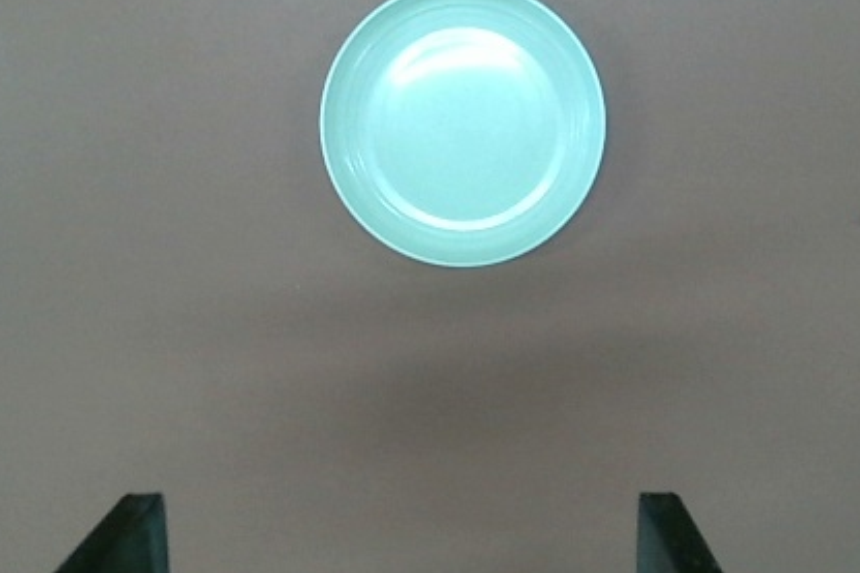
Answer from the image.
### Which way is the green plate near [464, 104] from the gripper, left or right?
Right.

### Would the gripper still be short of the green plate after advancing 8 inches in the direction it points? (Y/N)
Y.

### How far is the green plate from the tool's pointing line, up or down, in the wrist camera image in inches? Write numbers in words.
Up four inches.

